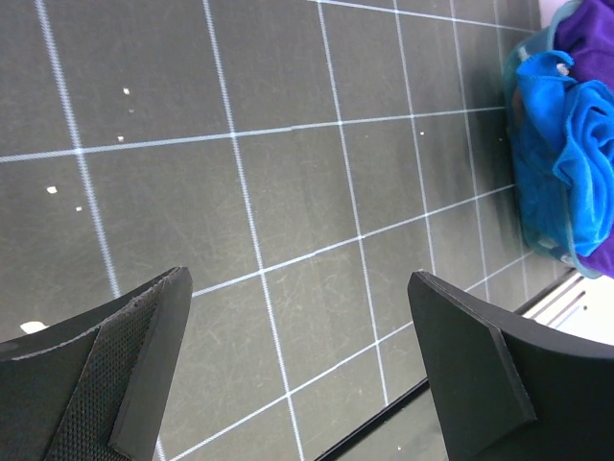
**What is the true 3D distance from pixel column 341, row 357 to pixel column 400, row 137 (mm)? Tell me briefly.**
That's roughly 230 millimeters.

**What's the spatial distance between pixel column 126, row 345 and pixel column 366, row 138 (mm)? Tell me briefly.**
That's roughly 313 millimeters.

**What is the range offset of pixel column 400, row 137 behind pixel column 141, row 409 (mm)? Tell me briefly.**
Pixel column 400, row 137 is farther by 291 millimeters.

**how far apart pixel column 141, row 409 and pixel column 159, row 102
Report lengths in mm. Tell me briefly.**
My estimate is 211 millimeters.

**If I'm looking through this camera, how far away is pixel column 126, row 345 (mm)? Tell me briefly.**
Somewhere near 95 millimeters.

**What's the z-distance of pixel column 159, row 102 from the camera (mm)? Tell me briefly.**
254 millimeters, roughly.

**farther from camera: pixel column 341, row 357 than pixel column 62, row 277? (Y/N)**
Y

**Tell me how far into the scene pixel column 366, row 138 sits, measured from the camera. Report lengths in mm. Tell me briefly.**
Close to 366 millimeters.

